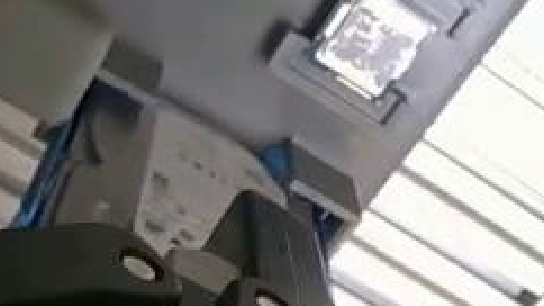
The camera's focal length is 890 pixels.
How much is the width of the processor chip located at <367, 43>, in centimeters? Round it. About 3 cm.
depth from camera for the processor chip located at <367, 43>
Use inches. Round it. About 13 in.
